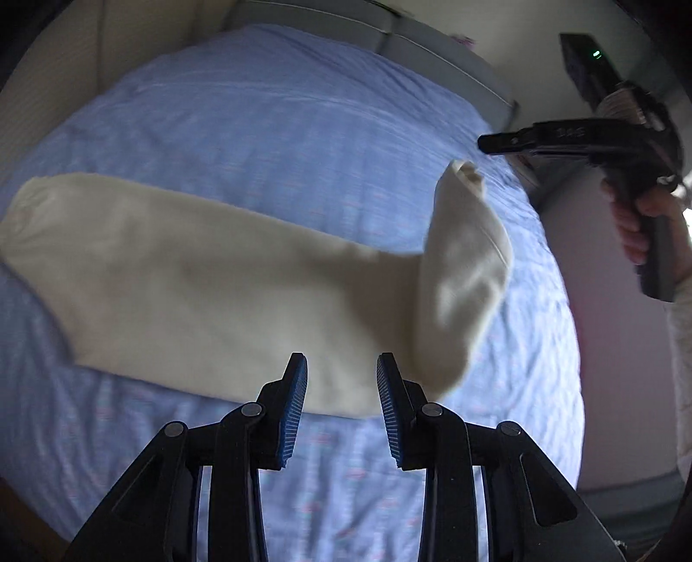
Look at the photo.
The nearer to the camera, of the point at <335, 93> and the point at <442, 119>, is the point at <335, 93>.
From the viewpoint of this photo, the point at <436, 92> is 92.7 cm away.
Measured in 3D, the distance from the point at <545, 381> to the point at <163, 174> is 82.9 cm.
